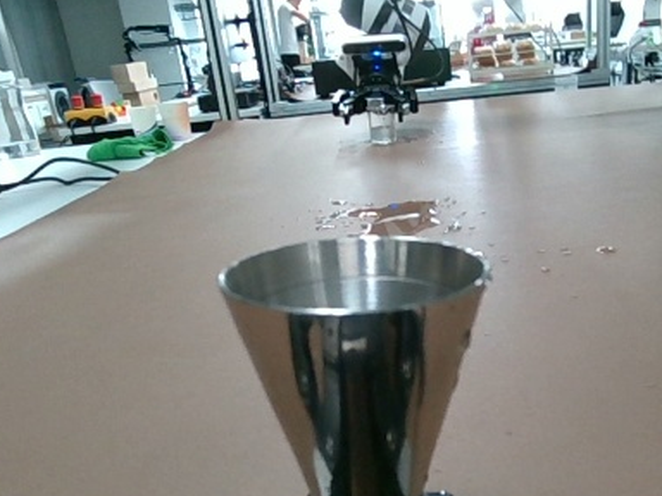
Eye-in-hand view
The spot at pixel (211, 190) has a depth from the camera of 90.1cm.
As for the spot at pixel (252, 243) and the spot at pixel (218, 393), the farther away is the spot at pixel (252, 243).
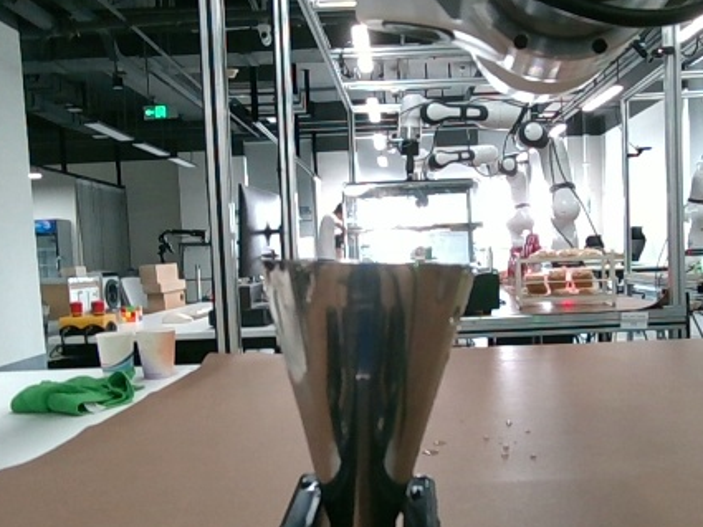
The spot at pixel (416, 445) has a depth from the camera of 13.8cm.
As for the spot at pixel (315, 402) and the spot at pixel (581, 81), the farther away is the spot at pixel (581, 81).
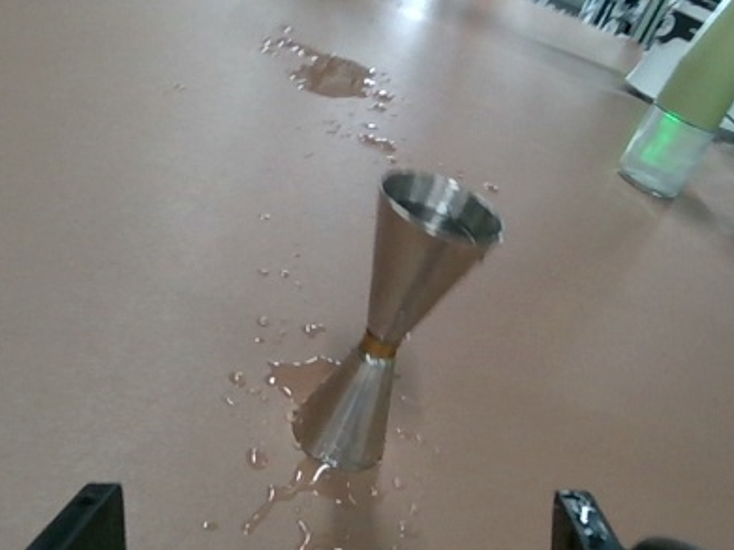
The spot at pixel (693, 325) has a depth from the camera of 53.7cm.
As for the spot at pixel (361, 391) and the spot at pixel (213, 83), the farther away is the spot at pixel (213, 83).
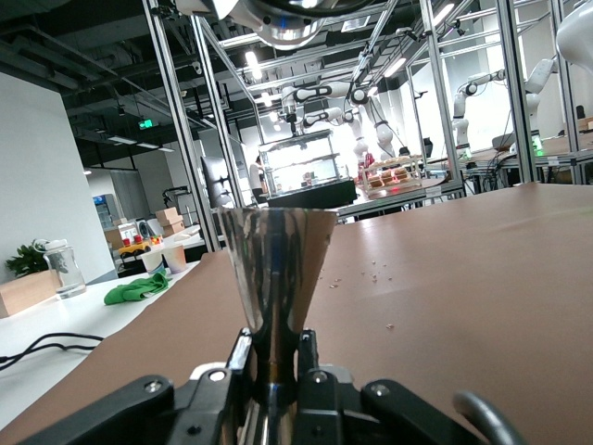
The spot at pixel (551, 385) has a depth from the camera of 28.6cm.
As for the spot at pixel (515, 359) and the spot at pixel (269, 411), the farther away is the spot at pixel (515, 359).
